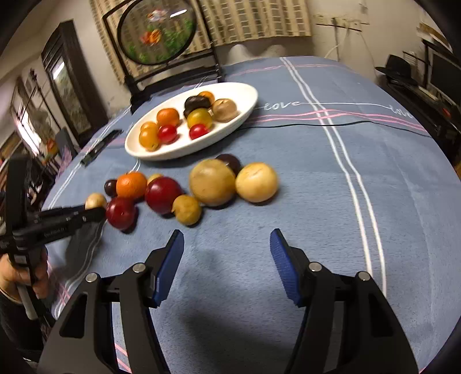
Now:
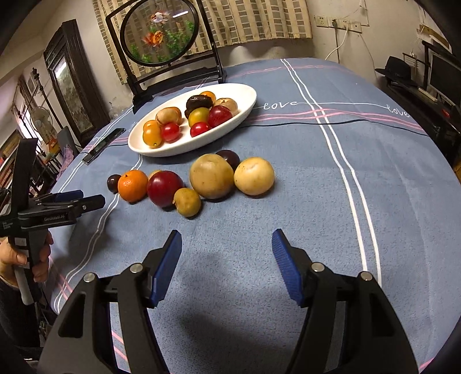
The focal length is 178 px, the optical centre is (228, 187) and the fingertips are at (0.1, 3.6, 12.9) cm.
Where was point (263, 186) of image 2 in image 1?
[266, 193]
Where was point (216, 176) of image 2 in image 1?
[217, 183]
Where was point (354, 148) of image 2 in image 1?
[359, 151]
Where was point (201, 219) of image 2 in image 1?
[202, 228]
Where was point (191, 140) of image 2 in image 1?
[190, 143]
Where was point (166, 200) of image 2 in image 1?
[164, 208]
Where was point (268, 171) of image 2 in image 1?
[272, 177]
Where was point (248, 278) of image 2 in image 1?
[250, 286]
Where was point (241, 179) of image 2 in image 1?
[243, 186]
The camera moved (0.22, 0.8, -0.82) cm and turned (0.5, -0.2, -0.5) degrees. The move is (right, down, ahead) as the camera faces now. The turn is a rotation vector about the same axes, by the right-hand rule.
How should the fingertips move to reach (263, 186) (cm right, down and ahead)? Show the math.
In image 1: (266, 193)
Lens distortion: small
With the camera's turn undone = (266, 193) rotated by (-0.5, 0.2, 0.5) degrees = (267, 195)
Parallax in y = 195 − 186 = 9 px, too small to triangulate
Estimated depth ≈ 15.8 cm
Right of the camera = (x − centre x) × depth / focal length = (263 − 228) × 15.8 / 178 = 3.1 cm
Down from the camera = (y − centre y) × depth / focal length = (186 − 187) × 15.8 / 178 = -0.1 cm
Offset = (right, down, depth) − fingertips = (3.1, -0.1, 15.8) − (0.1, 3.6, 12.9) = (3.0, -3.7, 2.9) cm
Between the fingers? no
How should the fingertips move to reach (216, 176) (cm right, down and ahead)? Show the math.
In image 1: (217, 183)
Lens distortion: small
With the camera's turn undone = (217, 183) rotated by (-0.5, 0.2, 0.5) degrees = (218, 184)
Parallax in y = 184 − 176 = 8 px, too small to triangulate
Estimated depth ≈ 16.3 cm
Right of the camera = (x − centre x) × depth / focal length = (216 − 228) × 16.3 / 178 = -1.1 cm
Down from the camera = (y − centre y) × depth / focal length = (176 − 187) × 16.3 / 178 = -1.0 cm
Offset = (right, down, depth) − fingertips = (-1.1, -1.0, 16.3) − (0.1, 3.6, 12.9) = (-1.2, -4.6, 3.4) cm
Between the fingers? no
